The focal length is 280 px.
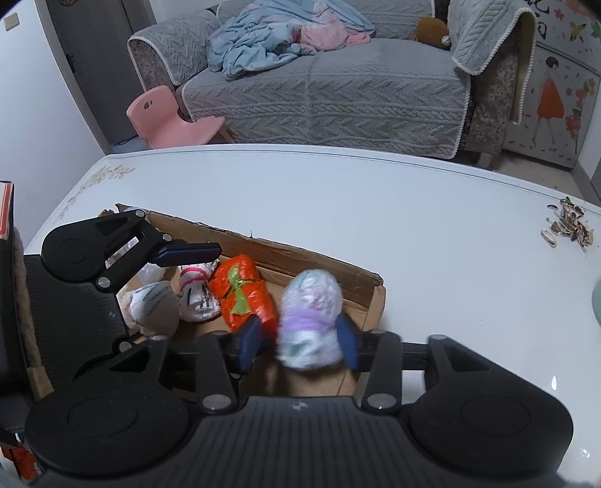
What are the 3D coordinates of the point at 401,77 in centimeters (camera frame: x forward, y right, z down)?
(71.0, 32.6, -56.9)

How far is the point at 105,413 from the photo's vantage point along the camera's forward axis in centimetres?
4.3

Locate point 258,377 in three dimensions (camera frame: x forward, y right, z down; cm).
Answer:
(17.7, -2.7, 8.3)

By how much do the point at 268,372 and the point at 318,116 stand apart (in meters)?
0.947

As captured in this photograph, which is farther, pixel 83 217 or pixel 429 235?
pixel 83 217

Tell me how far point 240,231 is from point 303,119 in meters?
0.833

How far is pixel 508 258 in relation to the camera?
0.201m

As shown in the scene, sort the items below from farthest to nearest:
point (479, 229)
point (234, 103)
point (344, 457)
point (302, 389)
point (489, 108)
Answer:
point (234, 103) > point (489, 108) > point (479, 229) > point (302, 389) > point (344, 457)

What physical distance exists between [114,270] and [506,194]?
364 mm

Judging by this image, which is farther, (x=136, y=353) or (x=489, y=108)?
(x=489, y=108)

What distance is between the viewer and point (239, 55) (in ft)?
2.803

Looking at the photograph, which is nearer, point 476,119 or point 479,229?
point 479,229

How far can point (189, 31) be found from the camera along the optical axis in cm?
90.8

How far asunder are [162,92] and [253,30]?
0.457m

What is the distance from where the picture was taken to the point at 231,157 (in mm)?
363

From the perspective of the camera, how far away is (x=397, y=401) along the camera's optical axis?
0.185 ft

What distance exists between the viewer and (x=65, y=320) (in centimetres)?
9.3

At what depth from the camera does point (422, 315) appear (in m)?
0.192

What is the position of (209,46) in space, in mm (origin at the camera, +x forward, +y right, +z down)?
(972, -414, -970)

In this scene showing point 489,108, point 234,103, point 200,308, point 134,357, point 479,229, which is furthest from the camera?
point 234,103

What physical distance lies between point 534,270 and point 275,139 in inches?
41.00

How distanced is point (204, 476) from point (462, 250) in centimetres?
24.7

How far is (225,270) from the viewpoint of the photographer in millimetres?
198
